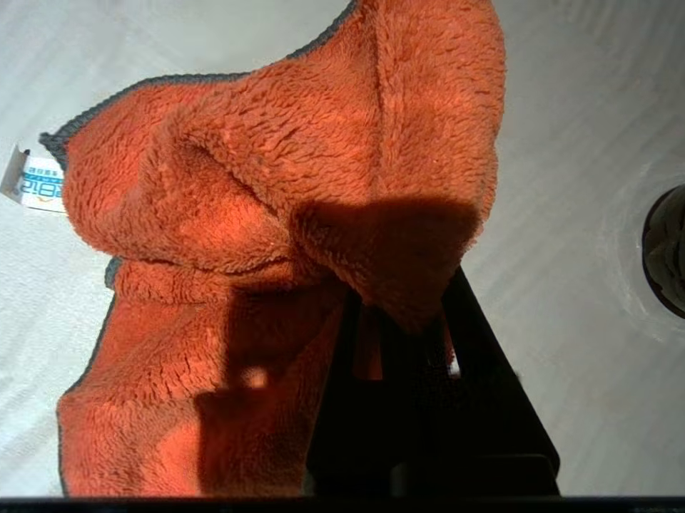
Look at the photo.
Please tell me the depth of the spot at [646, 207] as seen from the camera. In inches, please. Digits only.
8.2
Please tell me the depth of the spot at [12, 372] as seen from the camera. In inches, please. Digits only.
7.2
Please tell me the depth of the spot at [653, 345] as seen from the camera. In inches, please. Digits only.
7.9
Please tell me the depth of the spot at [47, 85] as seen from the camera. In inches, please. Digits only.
7.7
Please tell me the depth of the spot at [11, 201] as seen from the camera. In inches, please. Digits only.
7.5
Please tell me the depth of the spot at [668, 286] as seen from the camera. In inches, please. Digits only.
7.5
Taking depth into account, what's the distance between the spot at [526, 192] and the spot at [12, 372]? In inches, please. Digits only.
8.8
